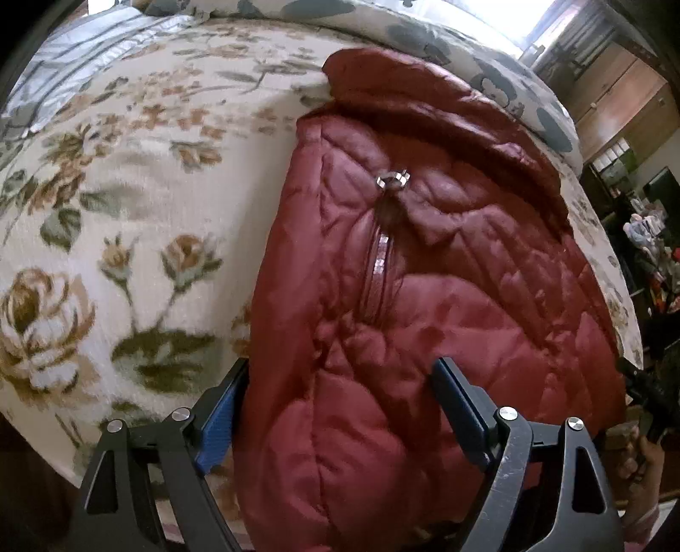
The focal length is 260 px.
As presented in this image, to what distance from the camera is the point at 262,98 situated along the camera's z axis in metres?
0.260

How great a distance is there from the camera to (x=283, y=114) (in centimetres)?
25.0

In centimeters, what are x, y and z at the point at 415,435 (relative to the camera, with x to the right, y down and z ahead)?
(3.2, 6.7, 10.3)

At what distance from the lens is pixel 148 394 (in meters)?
0.097

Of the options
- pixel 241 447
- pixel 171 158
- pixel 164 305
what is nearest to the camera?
pixel 241 447

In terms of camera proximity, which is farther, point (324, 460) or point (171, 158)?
point (171, 158)

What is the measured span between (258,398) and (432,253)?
128 millimetres

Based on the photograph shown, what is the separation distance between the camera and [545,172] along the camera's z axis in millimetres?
277

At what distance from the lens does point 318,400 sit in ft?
0.346

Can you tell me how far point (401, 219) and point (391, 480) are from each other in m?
0.149

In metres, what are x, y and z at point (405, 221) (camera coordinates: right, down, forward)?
(0.040, -0.042, 0.166)

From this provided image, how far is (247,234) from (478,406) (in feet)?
0.519

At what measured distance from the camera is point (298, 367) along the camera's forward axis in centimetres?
10.1

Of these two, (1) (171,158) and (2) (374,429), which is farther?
(1) (171,158)

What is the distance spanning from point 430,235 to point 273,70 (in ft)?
1.271

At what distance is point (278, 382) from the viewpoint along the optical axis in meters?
0.095

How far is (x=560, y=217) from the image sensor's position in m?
0.279

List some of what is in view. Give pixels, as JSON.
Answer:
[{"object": "window", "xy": [531, 21]}, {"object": "quilt", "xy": [502, 80]}]
